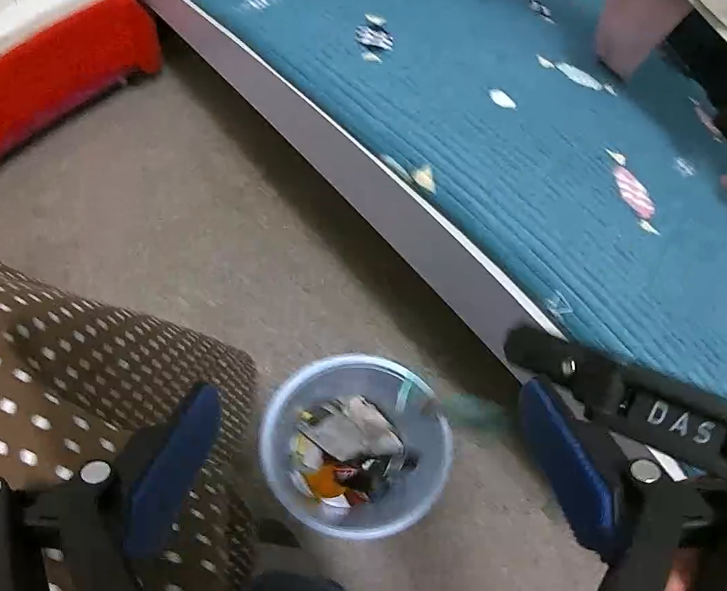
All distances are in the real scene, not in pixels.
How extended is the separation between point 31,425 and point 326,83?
60.2 centimetres

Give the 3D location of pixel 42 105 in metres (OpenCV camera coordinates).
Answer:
(-0.951, -0.539, 0.873)

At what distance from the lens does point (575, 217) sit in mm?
504

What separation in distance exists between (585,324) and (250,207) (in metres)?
0.78

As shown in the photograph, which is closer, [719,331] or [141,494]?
[141,494]

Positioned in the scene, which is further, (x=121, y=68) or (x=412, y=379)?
(x=121, y=68)

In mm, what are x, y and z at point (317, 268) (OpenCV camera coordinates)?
(-100, -60, 921)

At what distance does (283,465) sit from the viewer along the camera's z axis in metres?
0.64

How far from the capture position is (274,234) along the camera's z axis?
943mm

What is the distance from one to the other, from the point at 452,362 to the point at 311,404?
0.33 m

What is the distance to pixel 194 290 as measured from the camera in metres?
0.86

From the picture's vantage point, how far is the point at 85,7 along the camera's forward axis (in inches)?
30.20

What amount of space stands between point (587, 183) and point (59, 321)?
62.7cm

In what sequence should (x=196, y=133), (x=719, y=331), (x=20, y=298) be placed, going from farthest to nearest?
1. (x=196, y=133)
2. (x=719, y=331)
3. (x=20, y=298)

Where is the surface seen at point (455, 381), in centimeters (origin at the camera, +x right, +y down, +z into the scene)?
(19.1, 17.9, 85.2)

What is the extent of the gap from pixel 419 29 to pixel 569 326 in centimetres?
60.1

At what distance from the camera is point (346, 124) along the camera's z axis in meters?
0.56

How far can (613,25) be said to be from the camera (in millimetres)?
606

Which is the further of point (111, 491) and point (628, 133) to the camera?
point (628, 133)

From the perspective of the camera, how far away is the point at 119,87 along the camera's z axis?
3.613 ft

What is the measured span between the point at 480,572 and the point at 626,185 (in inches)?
30.16

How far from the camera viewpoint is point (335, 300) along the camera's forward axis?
89.5cm

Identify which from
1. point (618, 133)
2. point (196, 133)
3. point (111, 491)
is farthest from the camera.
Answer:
point (196, 133)
